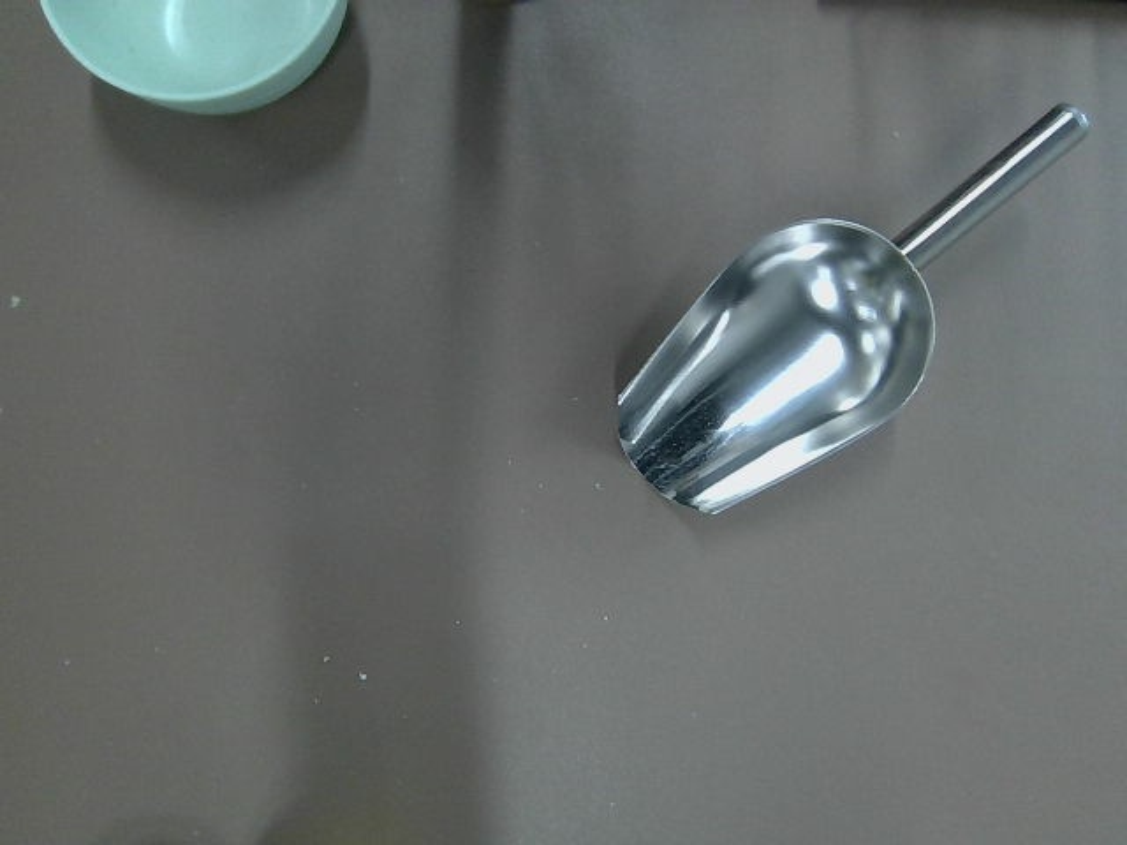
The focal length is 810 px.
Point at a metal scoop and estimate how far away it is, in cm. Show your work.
Location: (803, 347)
Edge pixels: (817, 221), (917, 387)
Size in pixels = √((917 - 817)² + (387 - 221)²) = 194 px
Physical size ≈ 8.5 cm
Distance from the camera = focal length · physical size / size in pixels = 810 · 8.5 / 194 = 35.5 cm
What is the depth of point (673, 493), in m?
0.38
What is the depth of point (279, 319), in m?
0.39
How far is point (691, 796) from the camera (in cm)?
38.4
